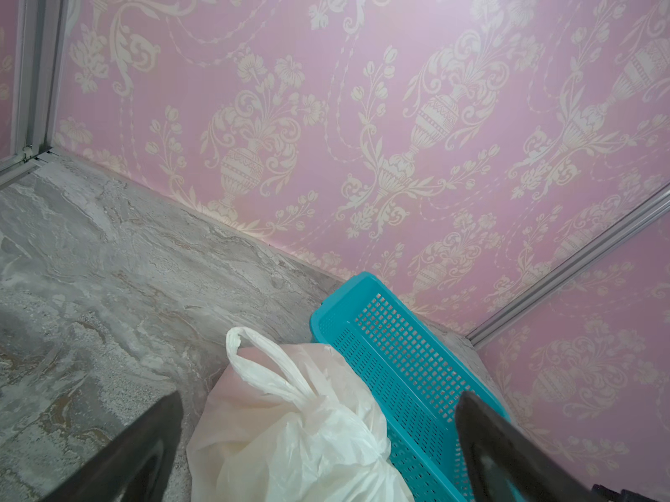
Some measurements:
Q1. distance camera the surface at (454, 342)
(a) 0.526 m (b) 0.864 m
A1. b

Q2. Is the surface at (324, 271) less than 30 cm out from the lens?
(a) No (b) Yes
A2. a

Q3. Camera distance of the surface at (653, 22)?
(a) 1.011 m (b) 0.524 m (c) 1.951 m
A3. b

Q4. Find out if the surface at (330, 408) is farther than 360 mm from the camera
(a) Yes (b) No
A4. b

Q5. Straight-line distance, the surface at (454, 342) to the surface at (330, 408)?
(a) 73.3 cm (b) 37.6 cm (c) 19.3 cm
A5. a

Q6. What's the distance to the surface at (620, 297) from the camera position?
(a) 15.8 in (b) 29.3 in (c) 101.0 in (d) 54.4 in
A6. b

